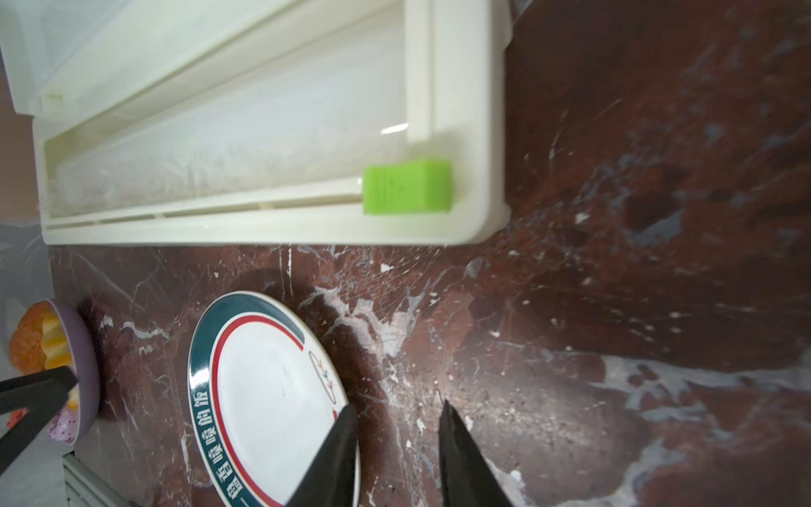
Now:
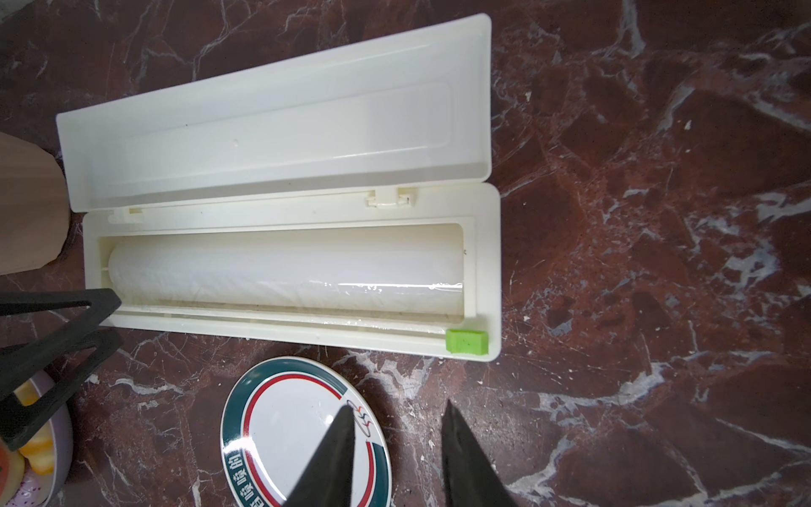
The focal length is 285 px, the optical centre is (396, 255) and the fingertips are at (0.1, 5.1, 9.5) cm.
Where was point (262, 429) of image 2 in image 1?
[231, 384]
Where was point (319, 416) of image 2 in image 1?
[283, 372]
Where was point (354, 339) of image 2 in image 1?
[264, 226]
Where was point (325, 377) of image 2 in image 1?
[284, 320]
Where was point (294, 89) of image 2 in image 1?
out of view
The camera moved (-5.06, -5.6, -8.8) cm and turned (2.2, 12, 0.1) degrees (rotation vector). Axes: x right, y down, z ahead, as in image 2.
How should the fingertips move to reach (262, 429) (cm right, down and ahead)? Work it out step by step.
Match in image 1: (231, 384)
Lens distortion: small
Corrected for the turn = (231, 384) rotated by (-2.2, -12, -0.1) degrees = (134, 421)
Disparity in x = 134 − 262 = -128 px
Pixels from centre = 134 − 396 = -262 px
Depth = (focal length × move right − pixels from centre × move ahead) ÷ disparity = (285 × (-5.06) − (-262) × (-8.8)) ÷ (-128) = (-1442.1 − 2305.6) ÷ (-128) = -3747.7 ÷ (-128) = 29.3 cm
Right of the camera ≈ -13.7 cm
Down from the camera ≈ 16.7 cm
From the fingertips = (right, down, depth) − fingertips = (-13.7, 16.7, 29.3) − (0.1, 5.1, 9.5) = (-13.8, 11.6, 19.8) cm
Between the fingers? no
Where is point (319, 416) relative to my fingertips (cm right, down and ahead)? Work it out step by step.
Match in image 1: (283, 372)
Lens distortion: small
Corrected for the turn = (283, 372) rotated by (-2.2, -12, -0.1) degrees = (204, 400)
Disparity in x = 204 − 319 = -115 px
Pixels from centre = 204 − 396 = -192 px
Depth = (focal length × move right − pixels from centre × move ahead) ÷ disparity = (285 × (-5.06) − (-192) × (-8.8)) ÷ (-115) = (-1442.1 − 1689.6) ÷ (-115) = -3131.7 ÷ (-115) = 27.2 cm
Right of the camera ≈ -7.3 cm
Down from the camera ≈ 14.4 cm
From the fingertips = (right, down, depth) − fingertips = (-7.3, 14.4, 27.2) − (0.1, 5.1, 9.5) = (-7.4, 9.3, 17.7) cm
Between the fingers? no
